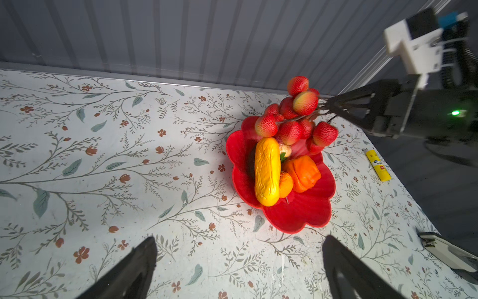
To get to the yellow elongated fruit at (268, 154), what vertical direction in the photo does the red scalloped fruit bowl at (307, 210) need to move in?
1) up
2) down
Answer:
1) up
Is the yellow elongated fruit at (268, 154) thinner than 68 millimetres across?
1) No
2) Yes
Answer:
2) Yes
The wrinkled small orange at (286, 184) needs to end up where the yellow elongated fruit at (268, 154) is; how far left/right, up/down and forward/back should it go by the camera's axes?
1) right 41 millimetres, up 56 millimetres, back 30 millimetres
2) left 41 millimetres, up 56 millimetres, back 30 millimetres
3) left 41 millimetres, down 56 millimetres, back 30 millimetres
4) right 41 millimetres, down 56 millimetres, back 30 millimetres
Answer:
2) left 41 millimetres, up 56 millimetres, back 30 millimetres
